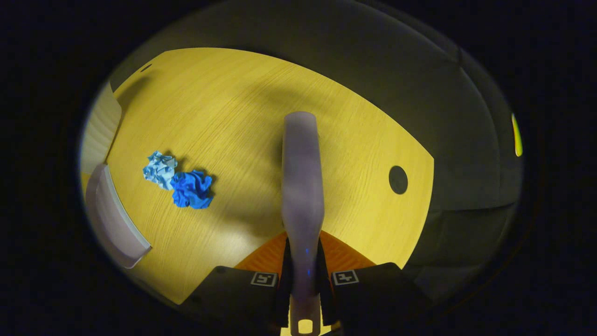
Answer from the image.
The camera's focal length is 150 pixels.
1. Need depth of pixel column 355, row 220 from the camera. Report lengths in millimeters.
174 mm
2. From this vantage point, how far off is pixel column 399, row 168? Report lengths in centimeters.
21.2 cm
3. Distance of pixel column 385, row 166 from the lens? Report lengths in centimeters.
20.3 cm
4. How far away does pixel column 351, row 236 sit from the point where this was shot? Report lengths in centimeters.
16.9 cm
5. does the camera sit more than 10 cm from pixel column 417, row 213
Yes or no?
yes
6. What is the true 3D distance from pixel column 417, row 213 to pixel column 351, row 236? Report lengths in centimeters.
16.6 cm
